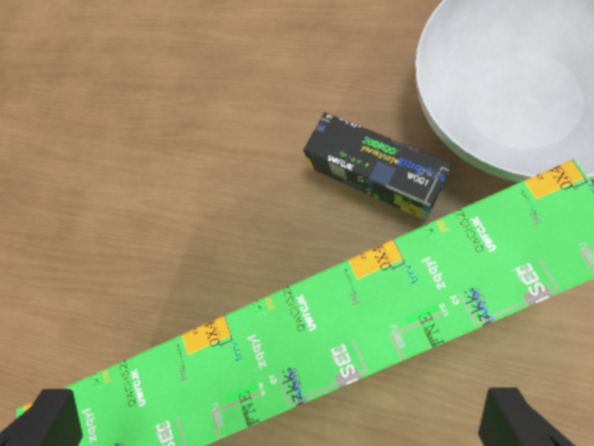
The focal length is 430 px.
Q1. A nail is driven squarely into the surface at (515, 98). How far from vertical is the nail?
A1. around 0 deg

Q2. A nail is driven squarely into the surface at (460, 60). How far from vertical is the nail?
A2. around 31 deg

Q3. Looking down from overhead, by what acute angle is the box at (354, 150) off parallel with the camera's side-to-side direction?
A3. around 29 deg

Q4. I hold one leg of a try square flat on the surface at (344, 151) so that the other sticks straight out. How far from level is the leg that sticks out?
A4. around 90 deg

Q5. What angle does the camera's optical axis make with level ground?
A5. around 73 deg

